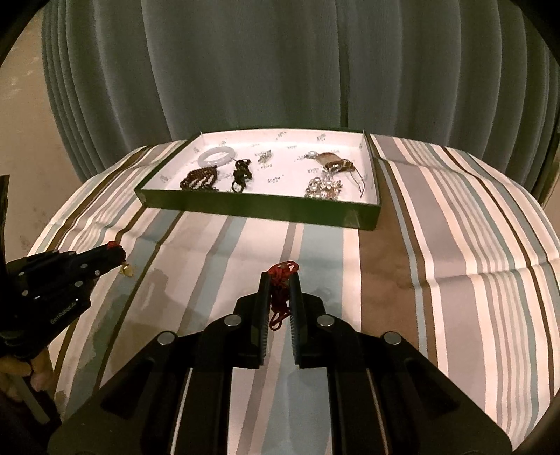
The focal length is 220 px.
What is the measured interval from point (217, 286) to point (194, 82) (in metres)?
0.715

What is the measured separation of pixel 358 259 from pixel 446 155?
0.406m

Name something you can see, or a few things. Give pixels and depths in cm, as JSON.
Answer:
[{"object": "striped tablecloth", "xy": [438, 245], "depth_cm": 18.7}]

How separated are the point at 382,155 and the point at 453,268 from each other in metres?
0.259

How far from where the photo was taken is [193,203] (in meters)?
0.247

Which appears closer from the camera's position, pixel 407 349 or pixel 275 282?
pixel 407 349

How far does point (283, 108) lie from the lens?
0.619 m

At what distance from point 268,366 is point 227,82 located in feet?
2.415

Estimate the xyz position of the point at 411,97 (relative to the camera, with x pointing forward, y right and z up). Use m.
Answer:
(0.533, 0.432, 0.429)

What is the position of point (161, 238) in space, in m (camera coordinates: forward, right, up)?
(0.229, -0.146, -0.016)

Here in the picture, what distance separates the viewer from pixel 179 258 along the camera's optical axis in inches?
8.09

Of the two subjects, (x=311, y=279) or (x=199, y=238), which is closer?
(x=311, y=279)

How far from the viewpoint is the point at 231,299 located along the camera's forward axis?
0.557 ft

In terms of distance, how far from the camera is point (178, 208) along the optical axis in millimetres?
262

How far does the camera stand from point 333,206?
0.656ft

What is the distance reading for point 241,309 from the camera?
0.089 meters

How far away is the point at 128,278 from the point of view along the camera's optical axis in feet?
0.616

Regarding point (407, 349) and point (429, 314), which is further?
point (429, 314)
